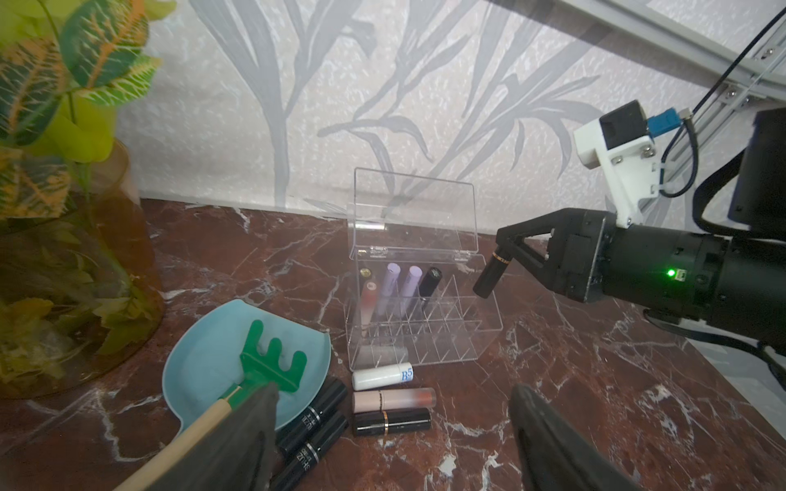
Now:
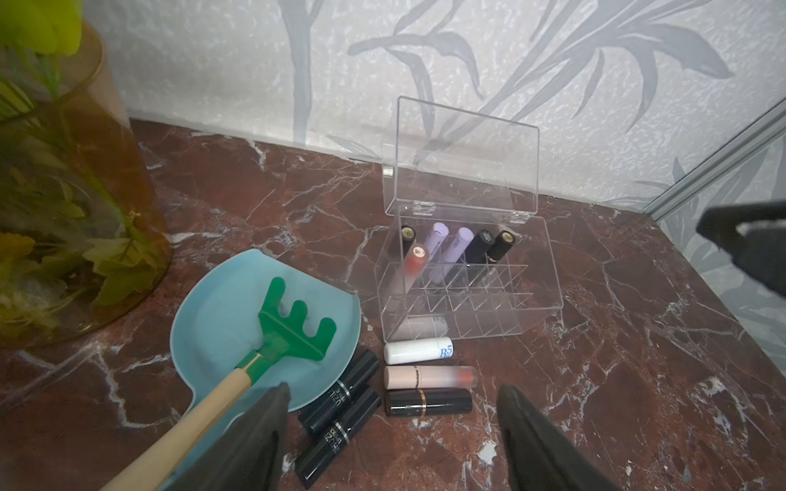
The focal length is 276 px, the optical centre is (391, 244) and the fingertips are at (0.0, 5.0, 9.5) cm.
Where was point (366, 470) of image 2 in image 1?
[335, 487]
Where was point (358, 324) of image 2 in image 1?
[328, 357]
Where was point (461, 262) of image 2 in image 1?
[417, 296]
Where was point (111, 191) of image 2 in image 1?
[118, 258]
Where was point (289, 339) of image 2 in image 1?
[267, 375]
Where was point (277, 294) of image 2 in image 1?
[256, 335]
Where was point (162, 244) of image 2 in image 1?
[158, 300]
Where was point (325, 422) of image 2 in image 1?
[297, 444]
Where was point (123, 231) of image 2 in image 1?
[125, 291]
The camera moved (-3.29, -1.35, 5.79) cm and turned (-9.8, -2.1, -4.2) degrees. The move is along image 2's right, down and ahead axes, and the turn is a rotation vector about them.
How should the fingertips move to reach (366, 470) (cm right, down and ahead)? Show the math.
In image 1: (335, 487)
Lens distortion: small
Corrected for the turn = (335, 487) rotated by (9.8, 2.1, 4.2) degrees = (338, 409)
Shift in y = 409 - 470 = -61 px
Pixels from centre = 409 - 244 = 165 px
Depth = (focal length * move down - pixels from centre * move ahead) / shift = (276 * (-1.35) - 165 * 5.79) / (-61) = (-372.6 - 955.35) / (-61) = -1327.95 / (-61) = 21.8 cm
Right of the camera ≈ -2.0 cm
Down from the camera ≈ 16.8 cm
From the fingertips = (right, down, depth) - fingertips = (-2.0, 16.8, 21.8) - (0.0, 5.0, 9.5) = (-2.0, 11.8, 12.3) cm
If I closed now, would that point be between the fingertips? no
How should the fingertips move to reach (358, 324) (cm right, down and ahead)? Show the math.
In image 1: (328, 357)
Lens distortion: small, but non-square pixels can throw off triangulation
Depth by eye ≈ 26.8 cm
Right of the camera ≈ -3.2 cm
Down from the camera ≈ 7.3 cm
From the fingertips = (right, down, depth) - fingertips = (-3.2, 7.3, 26.8) - (0.0, 5.0, 9.5) = (-3.2, 2.3, 17.3) cm
If I closed now, would that point be between the fingertips? no
